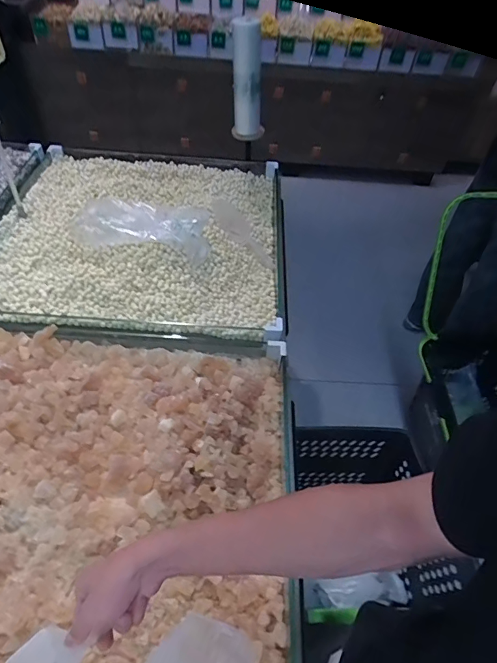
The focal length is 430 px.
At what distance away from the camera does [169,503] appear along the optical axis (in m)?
0.70

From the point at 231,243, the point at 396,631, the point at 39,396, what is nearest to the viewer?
the point at 396,631

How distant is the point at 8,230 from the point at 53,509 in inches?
30.82

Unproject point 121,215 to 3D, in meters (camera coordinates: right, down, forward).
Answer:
(-0.326, -0.298, 1.107)

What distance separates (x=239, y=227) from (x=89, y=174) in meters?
0.51

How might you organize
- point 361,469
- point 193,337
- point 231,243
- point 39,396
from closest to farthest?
point 39,396
point 193,337
point 231,243
point 361,469

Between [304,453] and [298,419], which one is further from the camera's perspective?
[298,419]

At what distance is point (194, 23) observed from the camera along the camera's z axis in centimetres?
215.0

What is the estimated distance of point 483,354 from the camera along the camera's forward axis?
5.097 feet

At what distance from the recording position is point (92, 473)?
0.73m

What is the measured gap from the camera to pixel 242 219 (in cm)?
129.1

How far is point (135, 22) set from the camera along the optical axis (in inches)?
86.14

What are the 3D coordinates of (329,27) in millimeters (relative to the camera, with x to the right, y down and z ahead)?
(400, -1498, 2132)

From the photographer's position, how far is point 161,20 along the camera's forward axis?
214.0 centimetres

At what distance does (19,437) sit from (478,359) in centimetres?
147.4

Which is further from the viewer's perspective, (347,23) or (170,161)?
(347,23)

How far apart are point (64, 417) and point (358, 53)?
214.6 centimetres

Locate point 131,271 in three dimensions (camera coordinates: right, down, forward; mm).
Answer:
(-280, -144, 1034)

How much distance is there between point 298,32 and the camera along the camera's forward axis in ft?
7.11

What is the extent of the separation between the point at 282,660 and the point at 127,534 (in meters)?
0.28

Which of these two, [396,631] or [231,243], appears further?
[231,243]

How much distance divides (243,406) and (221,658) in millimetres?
514

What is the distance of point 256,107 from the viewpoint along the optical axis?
4.220 ft
